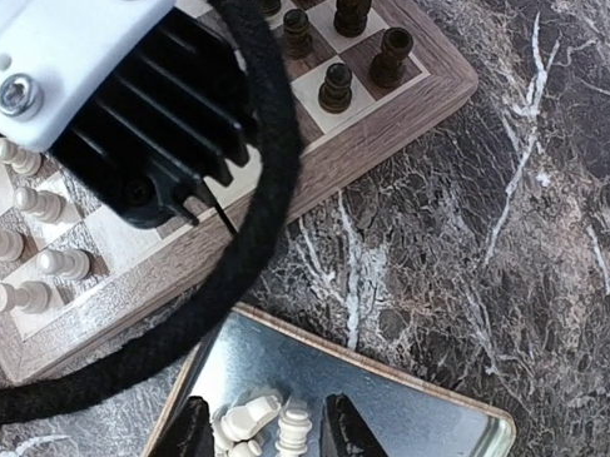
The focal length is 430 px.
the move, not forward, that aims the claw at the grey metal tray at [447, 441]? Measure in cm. right by 9.3 cm, then down by 10.5 cm
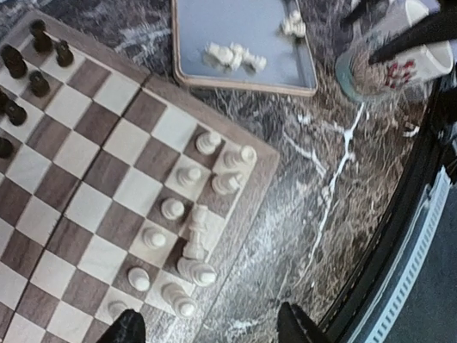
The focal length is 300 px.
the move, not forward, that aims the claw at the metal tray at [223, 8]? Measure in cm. right by 1.8 cm, then up by 12.8 cm
